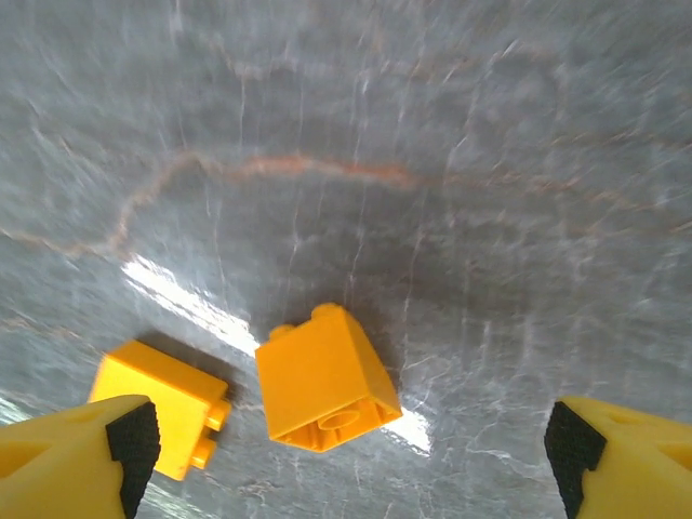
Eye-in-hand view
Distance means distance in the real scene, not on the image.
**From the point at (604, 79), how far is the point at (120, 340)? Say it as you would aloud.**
eighteen centimetres

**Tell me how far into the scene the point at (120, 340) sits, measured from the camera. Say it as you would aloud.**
fifteen centimetres

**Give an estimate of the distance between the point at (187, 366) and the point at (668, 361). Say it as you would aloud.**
sixteen centimetres

